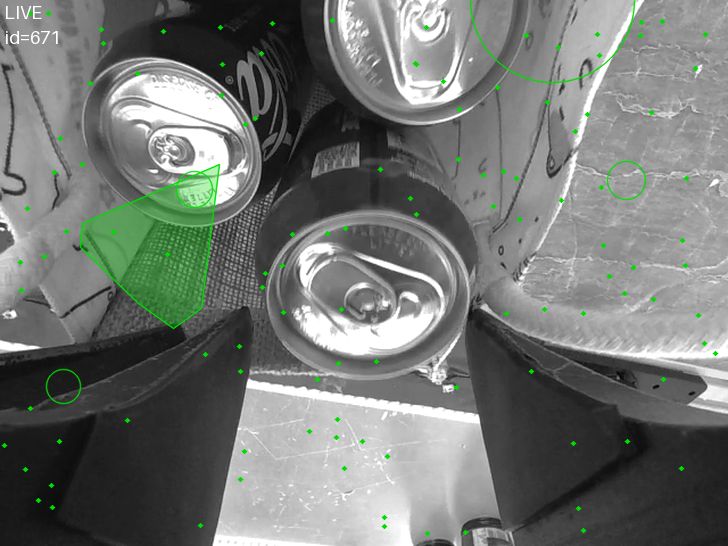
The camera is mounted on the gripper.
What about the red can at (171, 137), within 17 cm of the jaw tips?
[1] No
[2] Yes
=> 2
